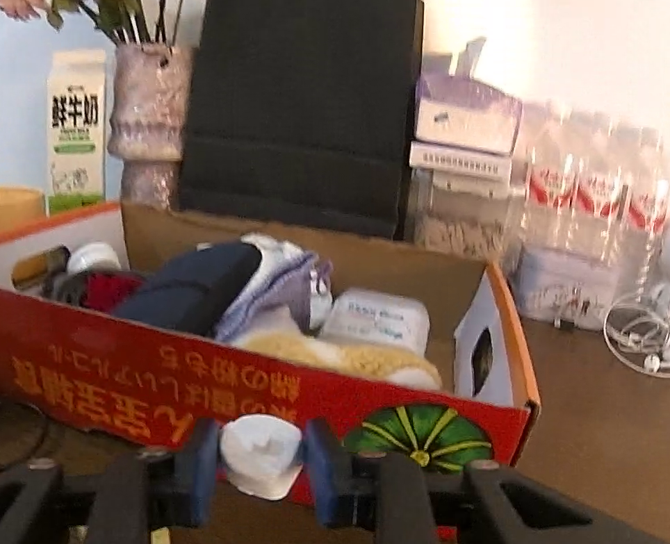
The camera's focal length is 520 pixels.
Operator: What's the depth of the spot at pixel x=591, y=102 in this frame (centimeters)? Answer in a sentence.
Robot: Looking through the camera, the spot at pixel x=591, y=102 is about 56.2cm away.
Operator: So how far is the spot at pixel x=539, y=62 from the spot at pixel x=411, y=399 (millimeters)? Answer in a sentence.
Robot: The vector from the spot at pixel x=539, y=62 to the spot at pixel x=411, y=399 has a length of 542mm.
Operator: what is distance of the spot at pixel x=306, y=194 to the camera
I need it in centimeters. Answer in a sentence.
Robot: The spot at pixel x=306, y=194 sits 56.2cm from the camera.
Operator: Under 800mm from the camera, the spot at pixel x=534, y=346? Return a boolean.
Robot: true
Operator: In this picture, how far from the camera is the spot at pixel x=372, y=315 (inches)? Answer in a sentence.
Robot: In camera coordinates, the spot at pixel x=372, y=315 has a depth of 12.4in.
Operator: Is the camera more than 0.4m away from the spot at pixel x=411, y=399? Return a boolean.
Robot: false
